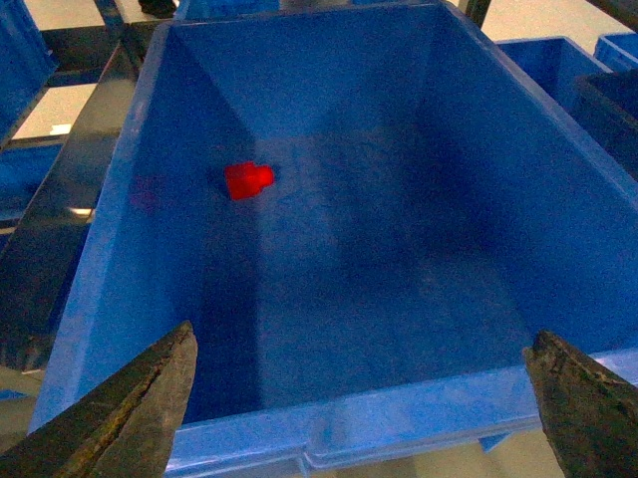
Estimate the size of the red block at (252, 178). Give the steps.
True span ≈ 6.1 cm
Opposite edges: (226, 184), (273, 174)
Apparent span = √((273 - 226)² + (184 - 174)²) = 48 px
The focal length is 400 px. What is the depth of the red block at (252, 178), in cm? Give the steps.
Distance = focal length · true span / apparent span = 400 · 6.1 / 48 = 50.8 cm
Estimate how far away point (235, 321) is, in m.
0.39
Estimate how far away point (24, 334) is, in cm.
38.9
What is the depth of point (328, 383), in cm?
34.7
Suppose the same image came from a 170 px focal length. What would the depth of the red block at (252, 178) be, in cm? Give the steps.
Distance = focal length · true span / apparent span = 170 · 6.1 / 48 = 21.6 cm
